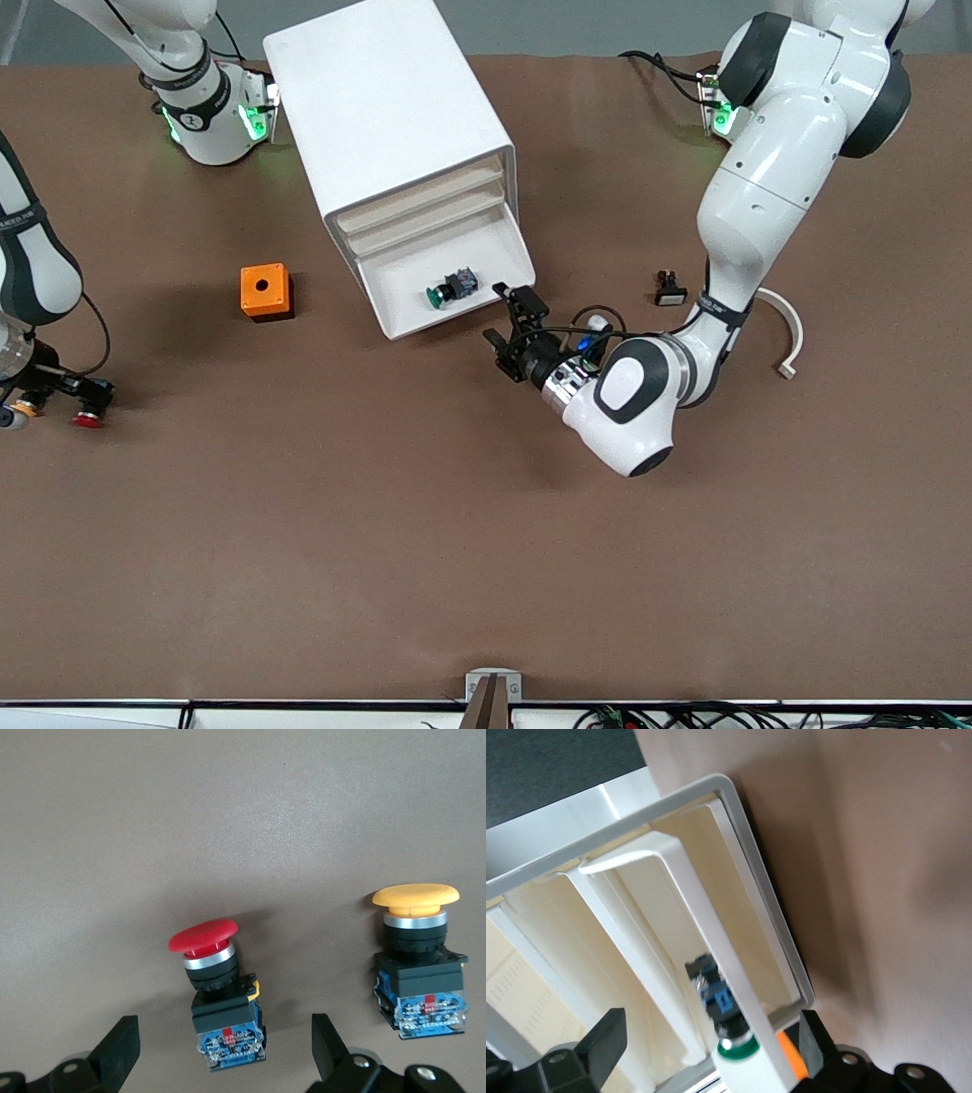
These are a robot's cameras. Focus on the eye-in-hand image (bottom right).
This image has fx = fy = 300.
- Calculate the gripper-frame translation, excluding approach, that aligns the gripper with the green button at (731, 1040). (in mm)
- Move the gripper 10 mm to the right and 35 mm down.
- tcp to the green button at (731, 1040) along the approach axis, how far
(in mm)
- The green button at (731, 1040) is 48 mm ahead.
